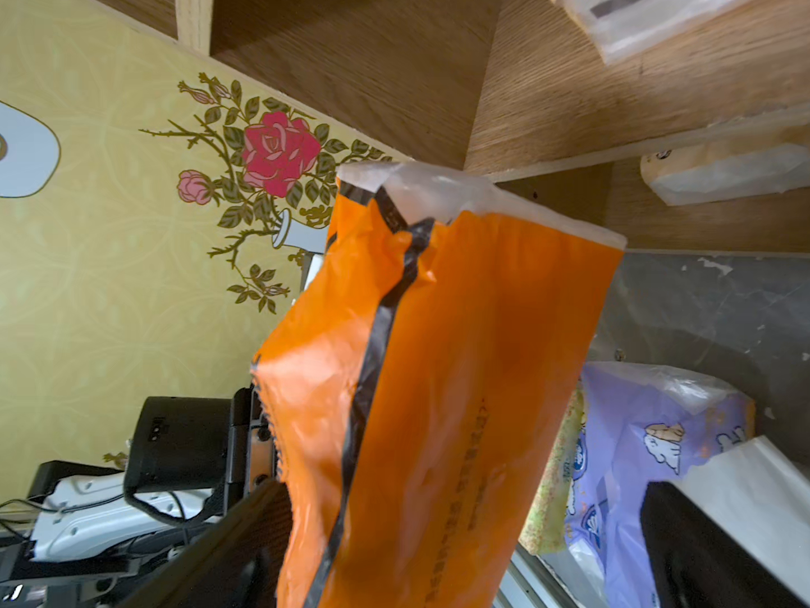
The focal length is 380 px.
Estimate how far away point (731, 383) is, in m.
0.254
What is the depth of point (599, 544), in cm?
24.5
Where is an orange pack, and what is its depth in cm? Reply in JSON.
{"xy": [420, 361], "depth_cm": 8.5}
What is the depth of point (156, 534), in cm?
40.0
